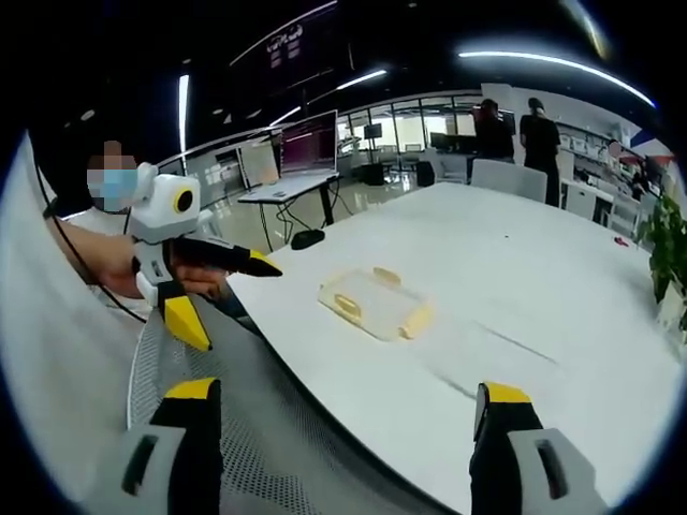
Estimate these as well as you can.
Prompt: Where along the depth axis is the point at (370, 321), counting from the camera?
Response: It's roughly 13.3 inches from the lens.

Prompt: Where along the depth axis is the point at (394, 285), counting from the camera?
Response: It's roughly 15.8 inches from the lens.

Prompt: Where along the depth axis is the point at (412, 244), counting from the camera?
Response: It's roughly 20.9 inches from the lens.

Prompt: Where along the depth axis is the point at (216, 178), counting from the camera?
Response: It's roughly 188.1 inches from the lens.

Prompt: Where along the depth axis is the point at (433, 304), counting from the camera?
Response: It's roughly 13.6 inches from the lens.

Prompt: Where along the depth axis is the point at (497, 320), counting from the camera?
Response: It's roughly 11.2 inches from the lens.

